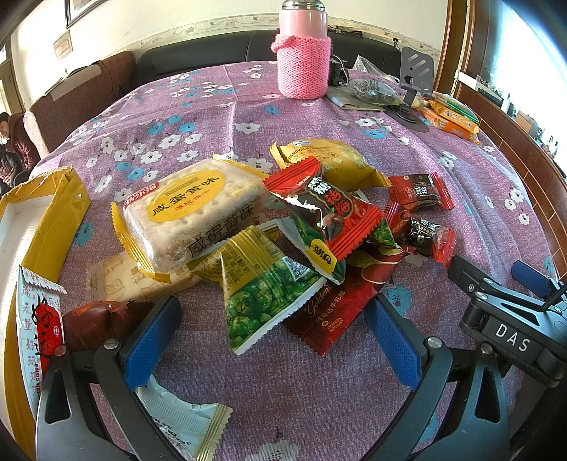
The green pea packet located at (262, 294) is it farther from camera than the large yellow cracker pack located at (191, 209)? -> no
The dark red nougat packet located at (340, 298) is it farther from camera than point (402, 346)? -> yes
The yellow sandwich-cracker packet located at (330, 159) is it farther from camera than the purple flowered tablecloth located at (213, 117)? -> no
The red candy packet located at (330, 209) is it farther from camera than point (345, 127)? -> no
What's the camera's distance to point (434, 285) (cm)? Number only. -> 11.2
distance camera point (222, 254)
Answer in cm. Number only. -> 8.8
